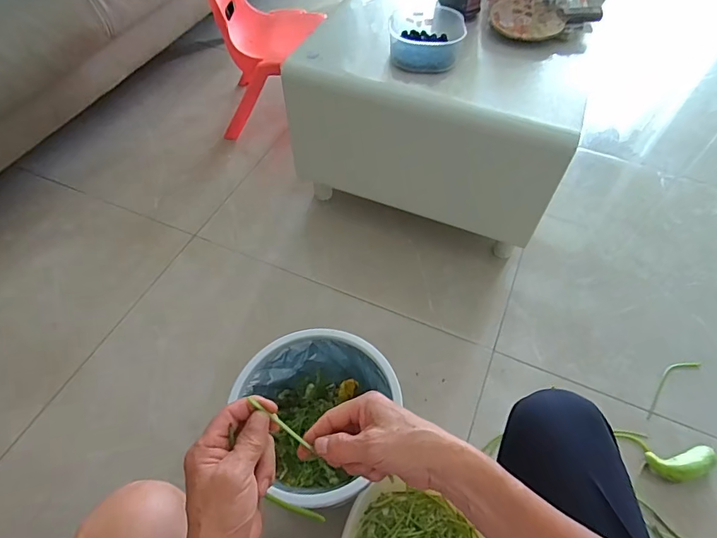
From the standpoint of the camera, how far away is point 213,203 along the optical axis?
3.880 feet

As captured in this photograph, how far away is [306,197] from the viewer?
1187 mm

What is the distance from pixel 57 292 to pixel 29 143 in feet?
1.217

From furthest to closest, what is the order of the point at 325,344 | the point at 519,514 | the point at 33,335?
1. the point at 33,335
2. the point at 325,344
3. the point at 519,514

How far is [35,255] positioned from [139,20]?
2.194 ft

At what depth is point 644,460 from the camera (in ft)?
2.622

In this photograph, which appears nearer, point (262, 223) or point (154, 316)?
point (154, 316)

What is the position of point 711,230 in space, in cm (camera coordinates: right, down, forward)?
(91.8, -10.0, 110.4)

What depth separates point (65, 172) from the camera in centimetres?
113.0

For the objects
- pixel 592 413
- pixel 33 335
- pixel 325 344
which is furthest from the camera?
pixel 33 335

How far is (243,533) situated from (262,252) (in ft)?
2.685

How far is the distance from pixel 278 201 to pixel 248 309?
0.345 metres

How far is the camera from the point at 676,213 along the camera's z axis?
3.678 feet

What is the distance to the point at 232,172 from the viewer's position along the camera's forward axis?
1253 millimetres

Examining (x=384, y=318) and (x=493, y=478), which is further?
(x=384, y=318)

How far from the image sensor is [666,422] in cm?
84.8

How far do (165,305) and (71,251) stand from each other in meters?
0.300

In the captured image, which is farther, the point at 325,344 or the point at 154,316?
the point at 154,316

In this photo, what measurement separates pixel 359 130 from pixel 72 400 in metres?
0.839

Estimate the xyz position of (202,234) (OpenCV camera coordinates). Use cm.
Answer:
(-39.1, -8.7, 110.1)

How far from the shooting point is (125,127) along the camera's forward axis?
124.9 cm

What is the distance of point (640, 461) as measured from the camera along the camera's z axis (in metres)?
0.802

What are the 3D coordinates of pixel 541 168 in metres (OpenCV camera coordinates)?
(0.353, -0.195, 0.829)
